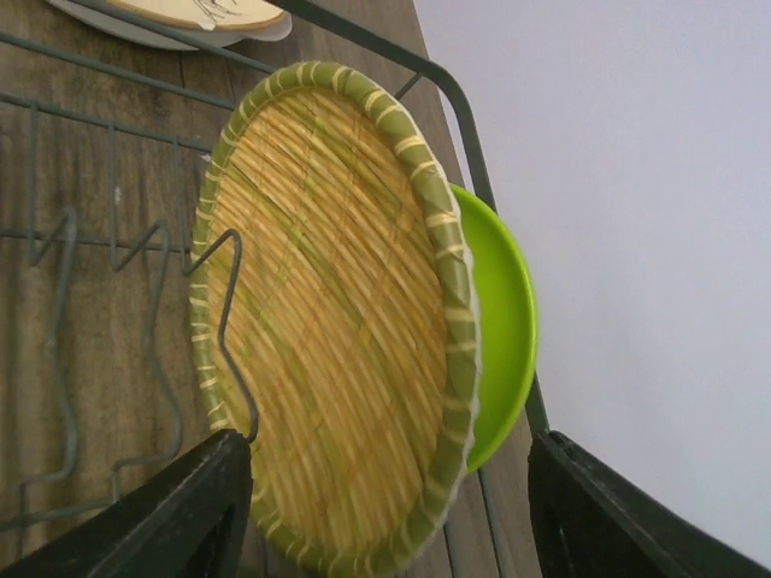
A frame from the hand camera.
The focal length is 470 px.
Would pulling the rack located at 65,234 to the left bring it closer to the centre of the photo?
No
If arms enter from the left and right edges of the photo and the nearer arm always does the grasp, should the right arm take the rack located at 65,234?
No
